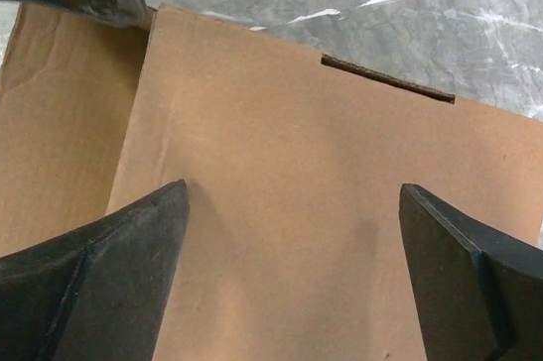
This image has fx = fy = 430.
Operator: Say whether the box located at x=198, y=101 is left of the gripper. Yes or no?
Robot: Yes
Operator: if the hand moves 2 inches straight ahead, does it still fall short of the box located at x=198, y=101
Yes or no?
Robot: No
